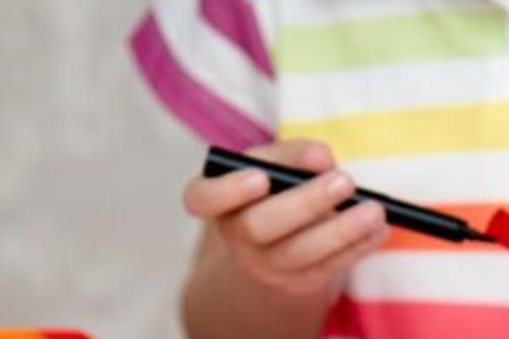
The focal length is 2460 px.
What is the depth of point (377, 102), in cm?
126.1
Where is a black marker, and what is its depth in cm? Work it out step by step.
Location: (390, 205)
Opposite edges: (207, 154), (493, 241)
Apparent size = √((493 − 207)² + (241 − 154)²) = 299 px
Physical size ≈ 12.8 cm
Depth = focal length × physical size / apparent size = 2460 × 12.8 / 299 = 105.3 cm
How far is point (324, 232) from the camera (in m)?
1.06
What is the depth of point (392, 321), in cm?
126.7
